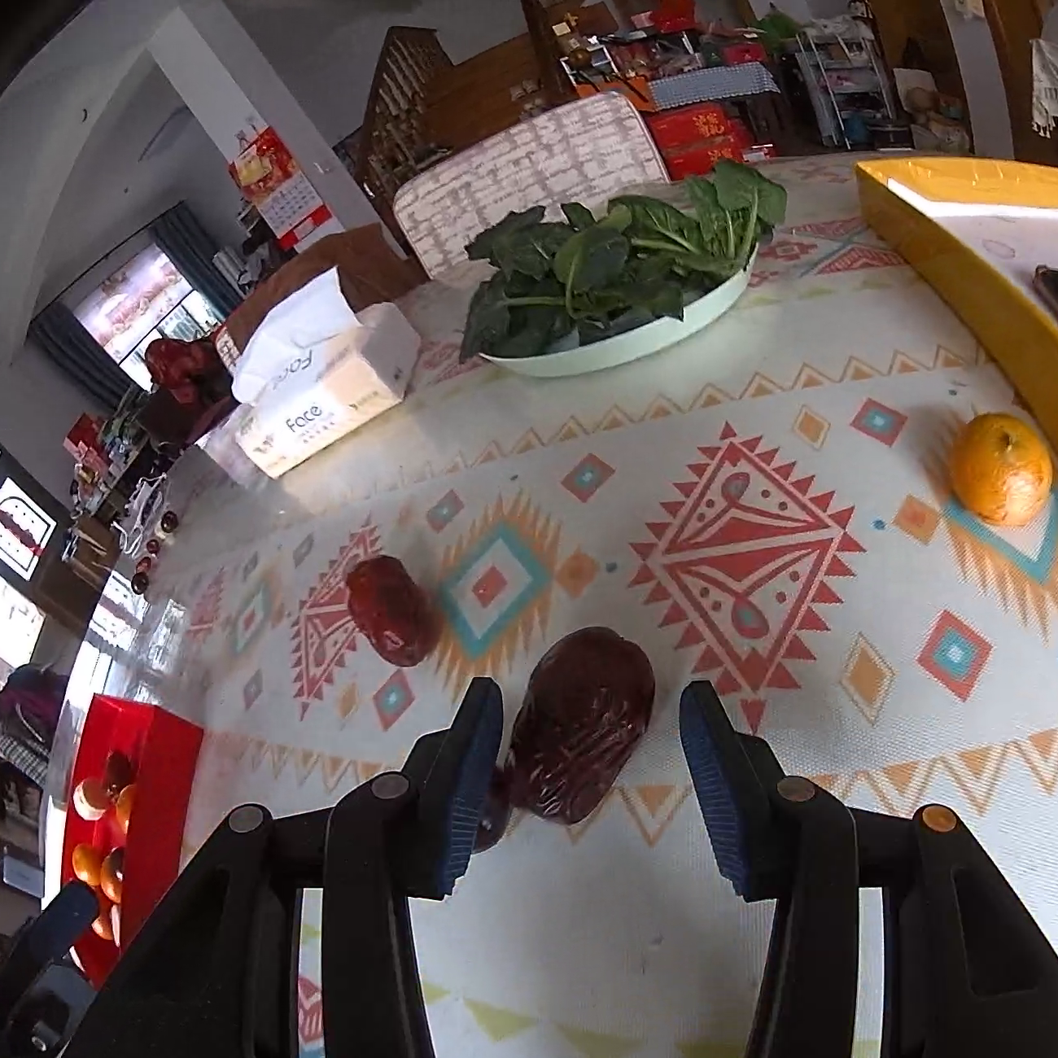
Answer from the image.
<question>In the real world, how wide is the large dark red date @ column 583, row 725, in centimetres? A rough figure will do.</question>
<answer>3</answer>
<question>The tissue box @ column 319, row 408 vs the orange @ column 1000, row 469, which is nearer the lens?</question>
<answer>orange</answer>
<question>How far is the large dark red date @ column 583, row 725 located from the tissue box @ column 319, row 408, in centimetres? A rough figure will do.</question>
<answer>30</answer>
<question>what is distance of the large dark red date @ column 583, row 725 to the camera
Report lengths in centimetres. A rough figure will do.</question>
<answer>11</answer>
